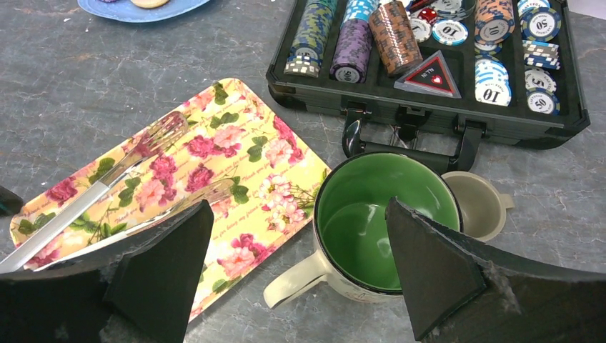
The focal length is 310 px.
You're trying to reach the small beige cup seen at column 484, row 205. Move left or right?
1. left 2. right
Answer: 2
You're trying to reach the green-lined mug seen at column 350, row 262. Move left or right?
1. right 2. left
Answer: 1
How far forward is the small beige cup seen at column 484, row 205, measured from the fingertips along where the gripper points?
1. 2.9 in 2. 6.3 in
Answer: 1
how much further does the gripper need to advance to be level with the green-lined mug seen at column 350, row 262
1. 1.6 in 2. 0.7 in
Answer: 1
